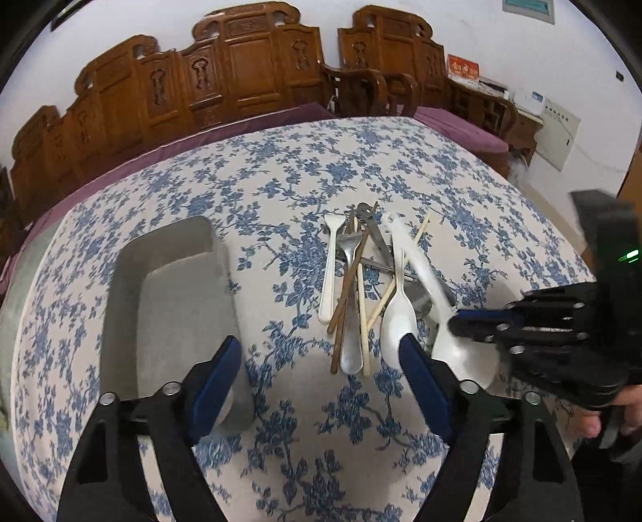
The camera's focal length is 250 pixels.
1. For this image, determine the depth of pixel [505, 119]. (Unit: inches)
Roughly 31 in from the viewpoint.
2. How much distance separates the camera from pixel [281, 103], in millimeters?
The depth is 973 mm.
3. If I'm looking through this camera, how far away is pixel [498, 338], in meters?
It's 0.13 m away.
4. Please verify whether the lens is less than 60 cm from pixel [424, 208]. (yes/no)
yes
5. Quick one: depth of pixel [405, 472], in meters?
The camera is 0.13 m from pixel [405, 472].
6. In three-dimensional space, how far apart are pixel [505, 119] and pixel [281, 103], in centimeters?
I get 114 cm.
